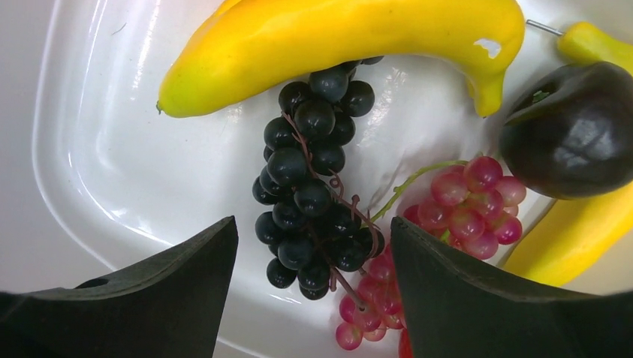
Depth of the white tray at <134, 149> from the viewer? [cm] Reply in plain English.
The white tray at <134, 149> lies at roughly 18.7 centimetres from the camera.
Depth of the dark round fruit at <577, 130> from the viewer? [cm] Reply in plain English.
The dark round fruit at <577, 130> lies at roughly 13.8 centimetres from the camera.
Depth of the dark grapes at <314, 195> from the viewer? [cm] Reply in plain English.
The dark grapes at <314, 195> lies at roughly 14.9 centimetres from the camera.
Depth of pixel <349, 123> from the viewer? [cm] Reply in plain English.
Pixel <349, 123> lies at roughly 16.1 centimetres from the camera.
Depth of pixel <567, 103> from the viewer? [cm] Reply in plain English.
Pixel <567, 103> lies at roughly 13.9 centimetres from the camera.
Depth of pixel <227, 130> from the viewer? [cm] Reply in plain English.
Pixel <227, 130> lies at roughly 18.5 centimetres from the camera.
